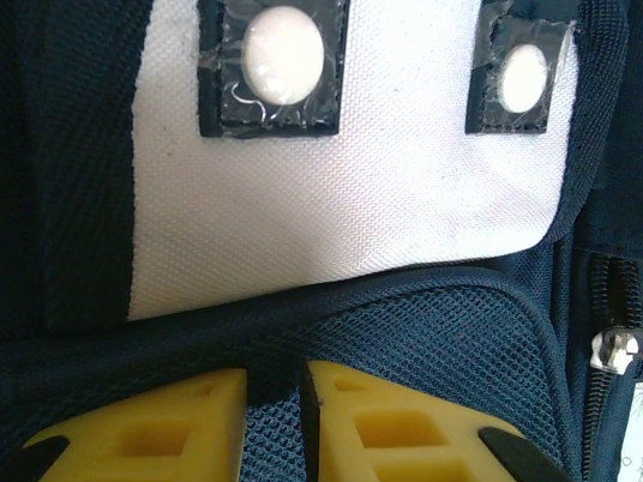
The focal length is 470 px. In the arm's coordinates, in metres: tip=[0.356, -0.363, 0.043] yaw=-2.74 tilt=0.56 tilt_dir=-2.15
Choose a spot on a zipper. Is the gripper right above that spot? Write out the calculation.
Zipper: at (614, 276)
Going straight down, the gripper lands at: (272, 381)
Offset right in the picture ≈ 0.098 m
Offset up in the picture ≈ 0.010 m
Picture right, in the arm's axes = (cos(yaw), sin(yaw)) = (cos(-2.74), sin(-2.74)) = (-0.920, -0.391)
Picture up, in the arm's axes = (-sin(yaw), cos(yaw)) = (0.391, -0.920)
Move = offset right * picture right + offset up * picture up = 0.098 * (-0.920, -0.391) + 0.010 * (0.391, -0.920) = (-0.086, -0.048) m
Goal = tip + move = (0.356, -0.363) + (-0.086, -0.048) = (0.270, -0.411) m
Length of the move = sqrt((-0.086)^2 + (-0.048)^2) = 0.098 m
Lined up (within 0.02 m)? 0.098 >= 0.02, so no
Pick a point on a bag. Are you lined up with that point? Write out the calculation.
Bag: at (82, 254)
Going straight down, the gripper lands at: (272, 381)
Offset right in the picture ≈ -0.036 m
Offset up in the picture ≈ 0.034 m
Picture right, in the arm's axes = (cos(yaw), sin(yaw)) = (cos(-2.74), sin(-2.74)) = (-0.920, -0.391)
Picture up, in the arm's axes = (-sin(yaw), cos(yaw)) = (0.391, -0.920)
Move = offset right * picture right + offset up * picture up = -0.036 * (-0.920, -0.391) + 0.034 * (0.391, -0.920) = (0.046, -0.017) m
Goal = tip + move = (0.356, -0.363) + (0.046, -0.017) = (0.402, -0.380) m
Length of the move = sqrt(0.046^2 + (-0.017)^2) = 0.049 m
Lined up (within 0.02 m)? 0.049 >= 0.02, so no
